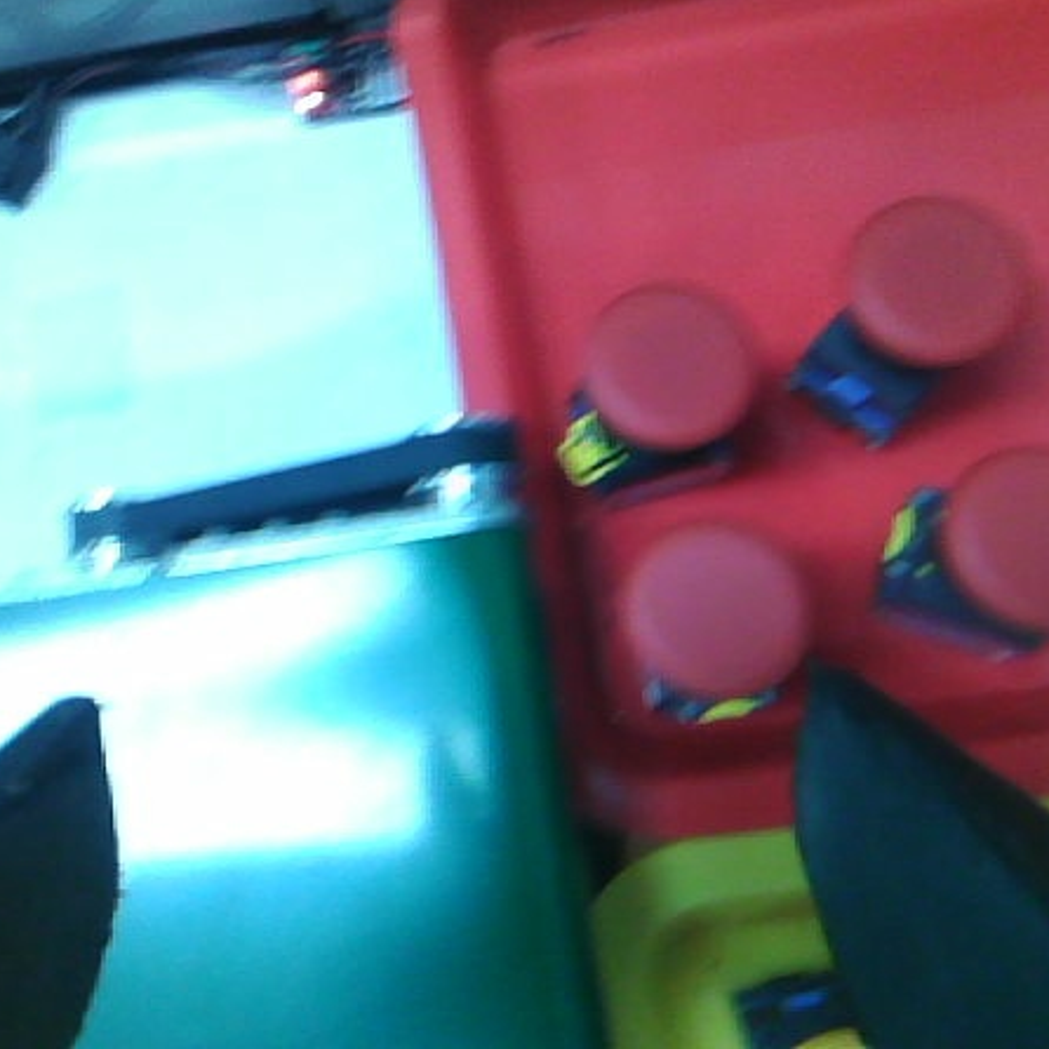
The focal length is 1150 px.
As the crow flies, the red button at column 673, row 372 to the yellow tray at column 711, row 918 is 13.0cm.
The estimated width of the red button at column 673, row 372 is 3.6cm.
